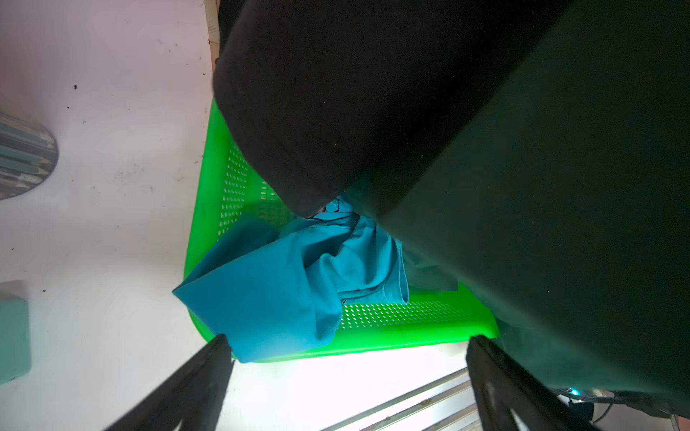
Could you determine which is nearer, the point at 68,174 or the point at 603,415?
the point at 68,174

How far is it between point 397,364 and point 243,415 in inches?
7.52

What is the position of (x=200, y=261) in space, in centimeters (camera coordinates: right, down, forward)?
(-10.8, 3.5, 17.9)

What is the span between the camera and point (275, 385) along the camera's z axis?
26.6 cm

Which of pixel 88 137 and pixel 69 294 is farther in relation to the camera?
pixel 88 137

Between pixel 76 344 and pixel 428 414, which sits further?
pixel 428 414

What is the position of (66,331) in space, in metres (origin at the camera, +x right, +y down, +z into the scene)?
(-0.252, 0.101, 0.216)

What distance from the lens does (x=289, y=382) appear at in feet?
0.891

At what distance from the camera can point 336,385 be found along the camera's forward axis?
11.39 inches

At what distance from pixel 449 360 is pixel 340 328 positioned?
233mm

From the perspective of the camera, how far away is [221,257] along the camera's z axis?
19.4cm

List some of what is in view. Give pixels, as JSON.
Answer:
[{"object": "turquoise t-shirt", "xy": [280, 283]}]

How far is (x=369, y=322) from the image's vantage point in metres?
0.233

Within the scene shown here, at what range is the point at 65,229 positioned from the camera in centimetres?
23.1

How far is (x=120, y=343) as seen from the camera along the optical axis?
22.8 centimetres

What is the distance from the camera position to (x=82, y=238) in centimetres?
23.5

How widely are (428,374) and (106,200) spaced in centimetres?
43.5

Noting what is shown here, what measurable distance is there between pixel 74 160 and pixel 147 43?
0.158 meters
